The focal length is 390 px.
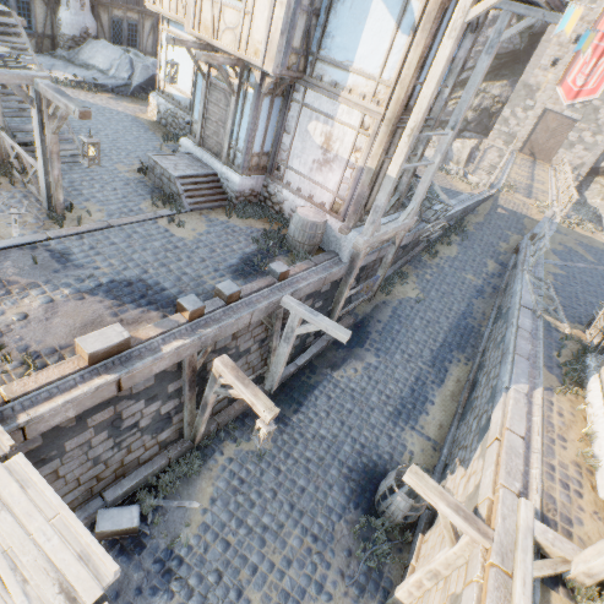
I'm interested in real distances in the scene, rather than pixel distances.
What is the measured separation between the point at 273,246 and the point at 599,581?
930 centimetres

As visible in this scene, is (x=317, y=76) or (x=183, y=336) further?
(x=317, y=76)

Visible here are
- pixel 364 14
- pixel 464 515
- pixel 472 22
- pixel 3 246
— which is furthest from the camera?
pixel 472 22

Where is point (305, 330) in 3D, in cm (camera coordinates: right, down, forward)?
(7, 66, 928)

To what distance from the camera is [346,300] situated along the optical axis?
13.2 meters

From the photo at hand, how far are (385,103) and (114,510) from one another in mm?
10673

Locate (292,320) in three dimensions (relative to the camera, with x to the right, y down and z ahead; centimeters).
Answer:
(-25, 43, 929)

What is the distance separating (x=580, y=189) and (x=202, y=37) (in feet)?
127

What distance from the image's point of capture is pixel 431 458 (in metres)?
11.0

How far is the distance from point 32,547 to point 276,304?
245 inches

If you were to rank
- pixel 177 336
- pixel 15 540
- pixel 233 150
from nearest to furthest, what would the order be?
pixel 15 540 → pixel 177 336 → pixel 233 150

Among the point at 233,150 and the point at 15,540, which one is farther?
the point at 233,150

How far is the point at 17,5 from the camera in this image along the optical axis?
17508mm

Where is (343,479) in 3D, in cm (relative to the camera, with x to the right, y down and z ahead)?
(102, 441, 983)

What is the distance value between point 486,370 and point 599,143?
34.4 metres

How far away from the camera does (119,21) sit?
2045 centimetres

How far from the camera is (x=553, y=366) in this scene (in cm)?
1038

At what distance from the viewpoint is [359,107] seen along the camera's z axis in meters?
9.94

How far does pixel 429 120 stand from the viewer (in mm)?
11497

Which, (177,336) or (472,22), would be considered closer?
(177,336)

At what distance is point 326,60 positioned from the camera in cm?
1009

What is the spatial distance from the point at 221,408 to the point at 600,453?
8.17m

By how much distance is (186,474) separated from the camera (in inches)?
346
